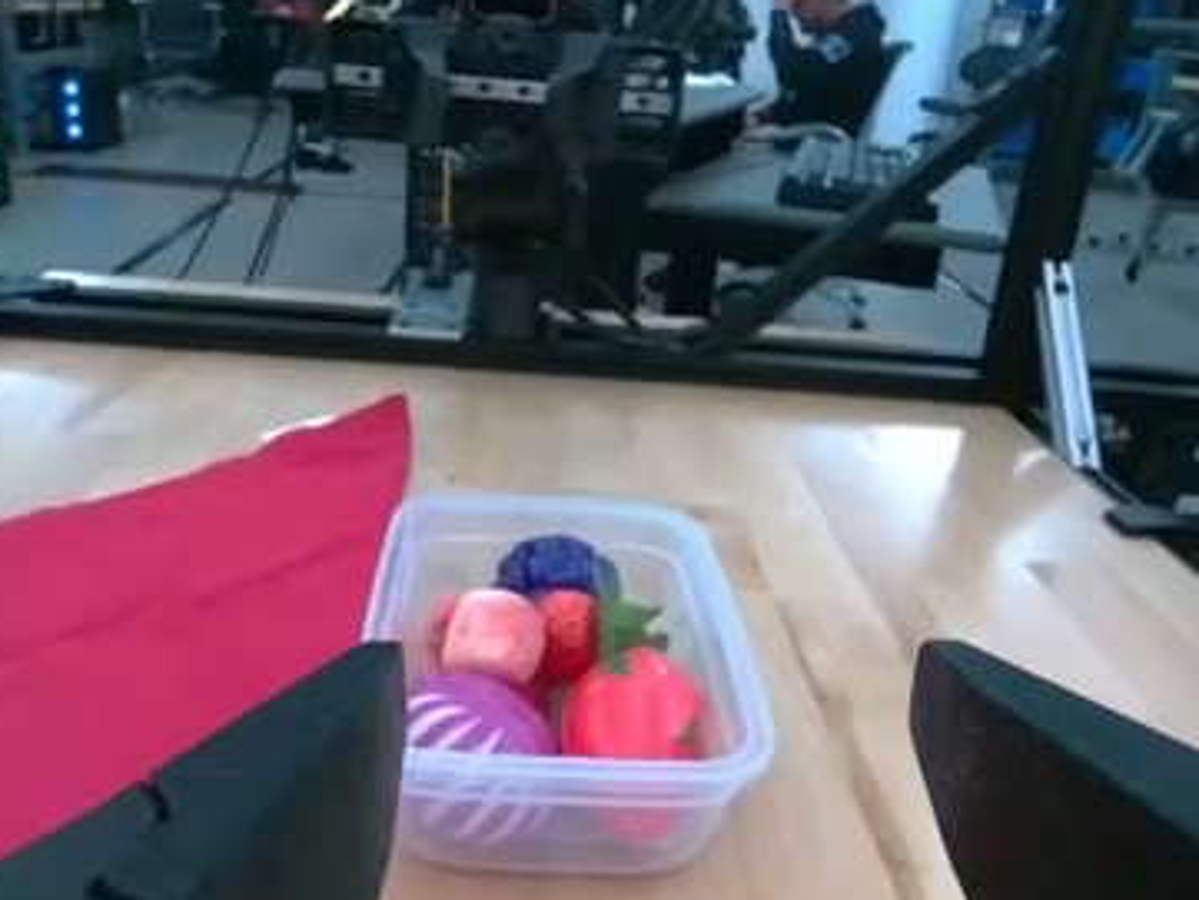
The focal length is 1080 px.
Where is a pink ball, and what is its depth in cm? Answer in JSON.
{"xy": [499, 629], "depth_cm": 33.8}
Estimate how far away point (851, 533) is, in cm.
56.1
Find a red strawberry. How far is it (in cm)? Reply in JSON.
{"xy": [566, 606], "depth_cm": 36.0}
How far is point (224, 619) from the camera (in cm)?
43.0
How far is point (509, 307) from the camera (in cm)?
75.2
